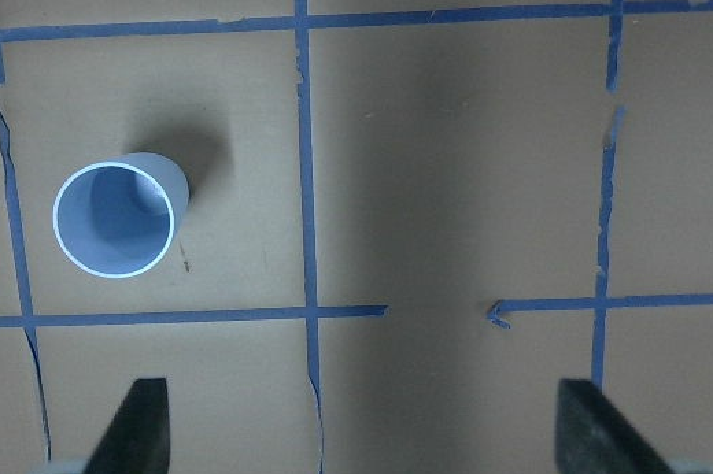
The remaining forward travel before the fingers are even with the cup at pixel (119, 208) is 34.6 centimetres.
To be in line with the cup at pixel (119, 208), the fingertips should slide 16.5 centimetres left.
